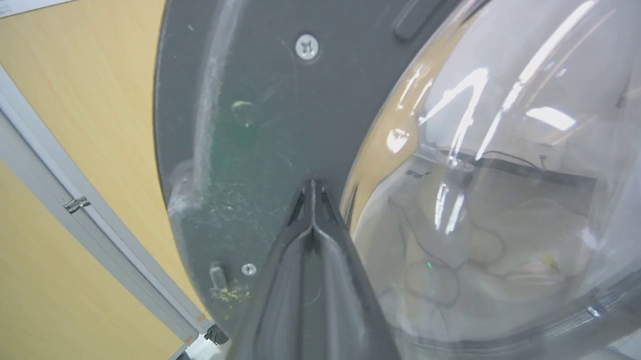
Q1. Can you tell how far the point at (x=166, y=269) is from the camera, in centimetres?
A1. Measured from the camera, the point at (x=166, y=269) is 45.1 centimetres away.

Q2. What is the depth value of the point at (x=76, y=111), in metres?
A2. The distance from the camera to the point at (x=76, y=111) is 0.411 metres.

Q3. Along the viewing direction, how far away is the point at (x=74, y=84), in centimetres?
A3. The camera sees the point at (x=74, y=84) at a depth of 40.2 centimetres.

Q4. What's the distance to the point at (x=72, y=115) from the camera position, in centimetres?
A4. Looking through the camera, the point at (x=72, y=115) is about 41.2 centimetres away.

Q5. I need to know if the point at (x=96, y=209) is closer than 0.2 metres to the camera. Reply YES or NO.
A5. NO

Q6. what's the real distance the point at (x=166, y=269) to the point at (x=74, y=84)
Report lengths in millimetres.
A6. In the real scene, the point at (x=166, y=269) and the point at (x=74, y=84) are separated by 364 millimetres, point to point.

